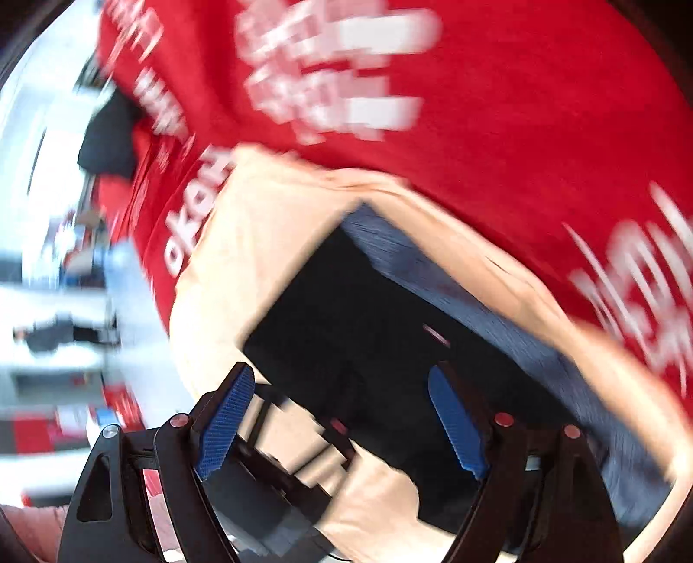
Now find how far the surface at [388, 97] is from the surface at [546, 153]. Use mm.
94 mm.
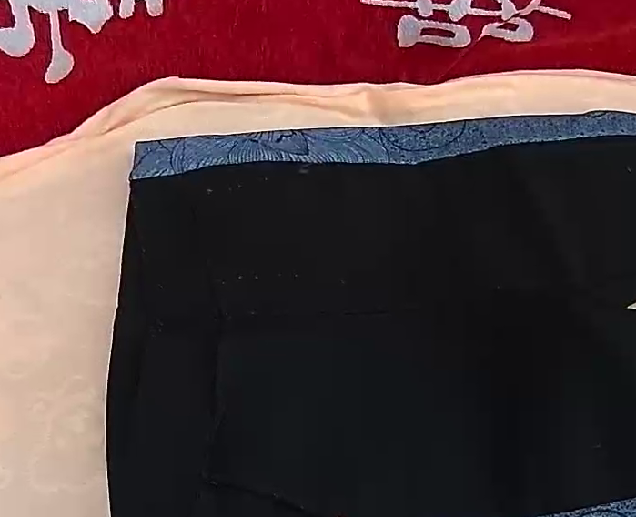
Now find how far the surface at [117, 202] is from the surface at [300, 217]. Use mm.
157 mm.
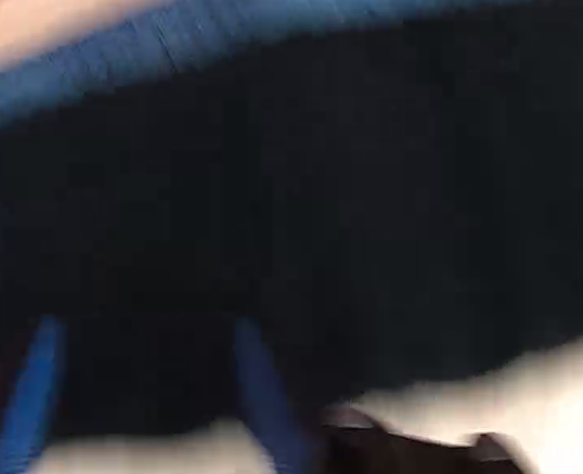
Now find how far the surface at [32, 152] is from the surface at [280, 114]. Use mm.
110 mm.
